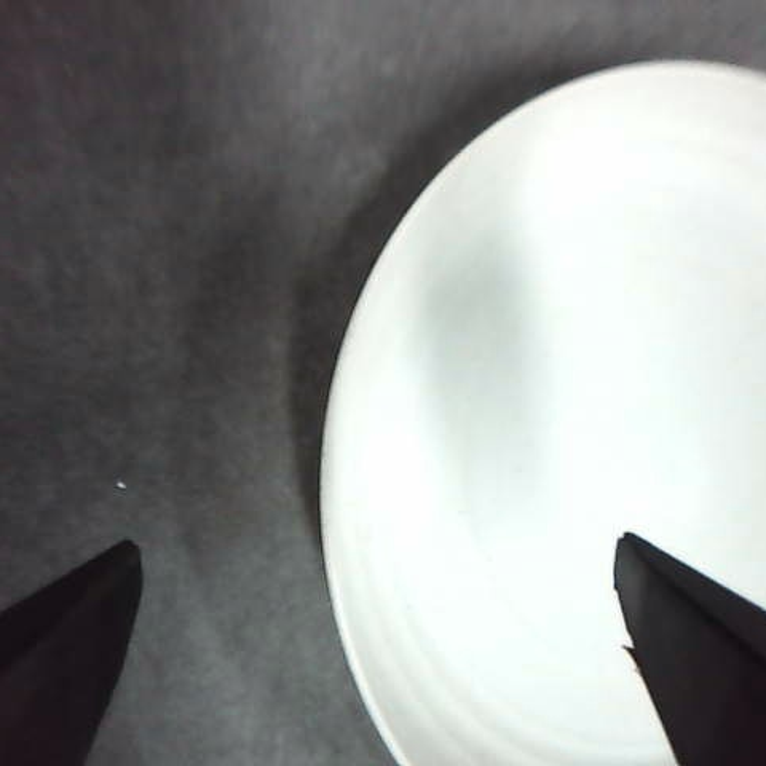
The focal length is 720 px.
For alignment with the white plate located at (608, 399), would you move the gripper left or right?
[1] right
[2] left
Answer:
1
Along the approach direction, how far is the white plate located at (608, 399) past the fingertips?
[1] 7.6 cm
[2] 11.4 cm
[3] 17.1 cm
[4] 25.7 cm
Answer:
1
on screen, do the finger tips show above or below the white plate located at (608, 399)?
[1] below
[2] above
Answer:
1
